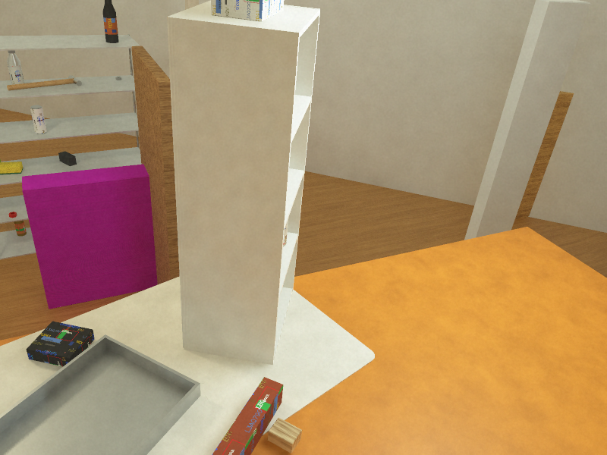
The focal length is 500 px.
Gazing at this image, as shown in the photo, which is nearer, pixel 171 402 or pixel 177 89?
pixel 177 89

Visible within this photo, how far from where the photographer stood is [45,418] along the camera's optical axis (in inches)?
31.73

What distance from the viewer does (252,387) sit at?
0.90m

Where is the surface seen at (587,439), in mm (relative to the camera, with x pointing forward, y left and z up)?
(869, -490, -366)

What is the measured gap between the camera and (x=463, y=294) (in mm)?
1194

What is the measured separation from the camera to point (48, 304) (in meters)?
2.35

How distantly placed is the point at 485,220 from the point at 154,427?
1.93m

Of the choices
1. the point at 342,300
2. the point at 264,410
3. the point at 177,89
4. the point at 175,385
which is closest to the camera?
the point at 177,89

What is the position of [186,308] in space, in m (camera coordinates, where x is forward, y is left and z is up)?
(0.909, 0.211, -0.146)

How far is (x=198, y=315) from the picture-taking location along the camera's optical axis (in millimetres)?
913

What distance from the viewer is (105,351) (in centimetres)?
93.7

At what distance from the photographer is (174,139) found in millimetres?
748

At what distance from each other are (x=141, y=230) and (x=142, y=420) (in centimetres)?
165.2

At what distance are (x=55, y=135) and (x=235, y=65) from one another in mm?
2172

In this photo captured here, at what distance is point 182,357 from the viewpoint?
3.100 ft

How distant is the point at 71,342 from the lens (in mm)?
918

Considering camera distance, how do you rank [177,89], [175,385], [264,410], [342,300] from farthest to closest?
[342,300] → [175,385] → [264,410] → [177,89]

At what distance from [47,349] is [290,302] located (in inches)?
18.85

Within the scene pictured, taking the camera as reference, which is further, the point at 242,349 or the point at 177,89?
the point at 242,349

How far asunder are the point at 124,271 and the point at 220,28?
6.536 ft

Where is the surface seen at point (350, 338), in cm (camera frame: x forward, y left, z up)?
(102.8, -9.5, -22.7)

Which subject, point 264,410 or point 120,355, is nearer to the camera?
point 264,410

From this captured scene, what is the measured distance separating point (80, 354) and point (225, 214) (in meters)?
0.38
